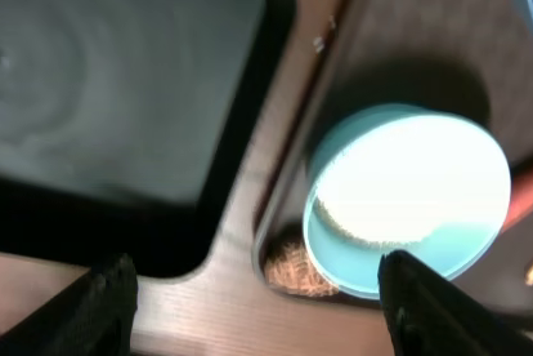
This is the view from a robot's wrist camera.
[INFO] range to the dark brown serving tray at x=434, y=48: 245 mm
[INFO] lateral move to align with the dark brown serving tray at x=434, y=48: 103 mm right
[INFO] left or right from the jaws to the bowl at x=446, y=155: Right
[INFO] forward distance from fingertips along the gripper's pointing direction to the bowl at x=446, y=155: 153 mm
